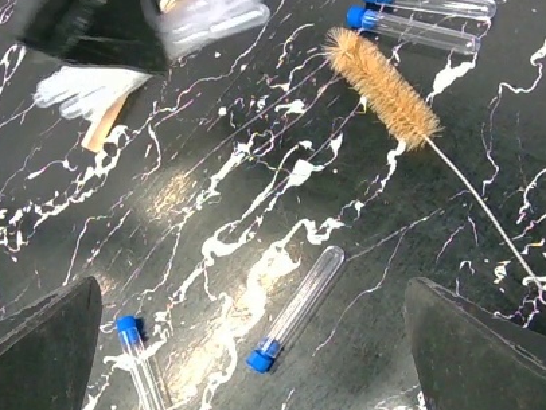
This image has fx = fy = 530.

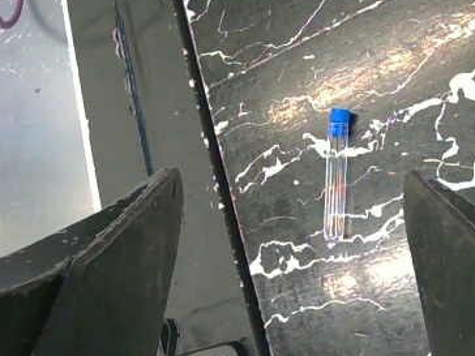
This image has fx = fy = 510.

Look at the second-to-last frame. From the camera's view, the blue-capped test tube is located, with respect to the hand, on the left.
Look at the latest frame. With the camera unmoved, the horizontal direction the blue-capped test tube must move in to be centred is left.
